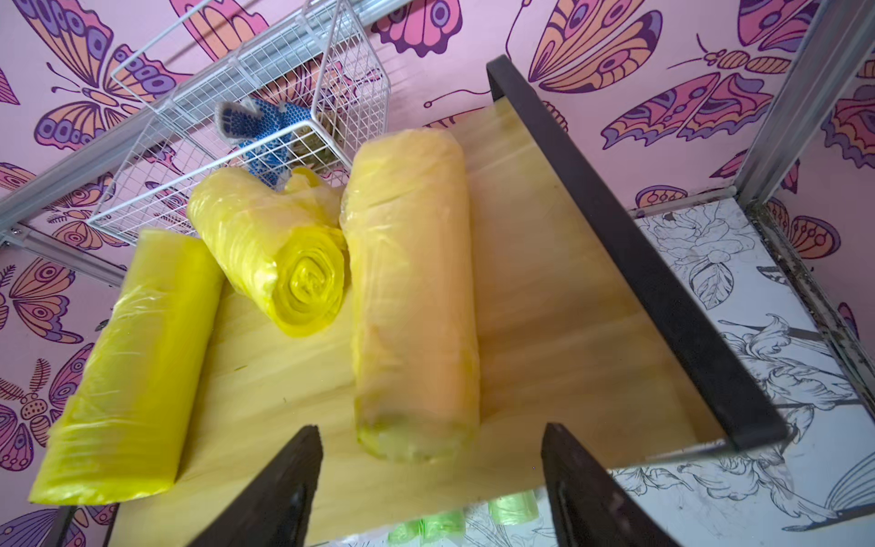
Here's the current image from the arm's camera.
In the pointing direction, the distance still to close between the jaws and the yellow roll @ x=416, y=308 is 3.7 cm.
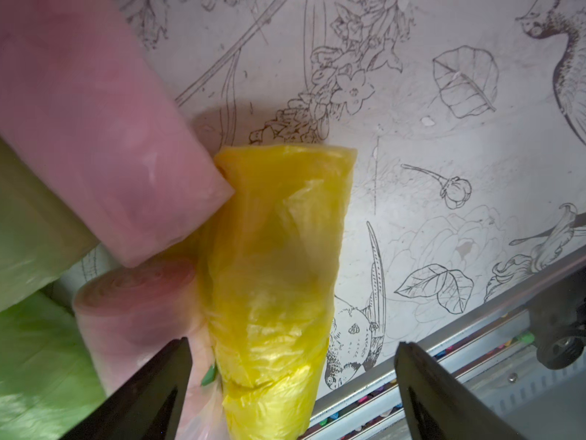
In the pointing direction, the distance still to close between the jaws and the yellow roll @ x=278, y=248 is 1.9 cm.
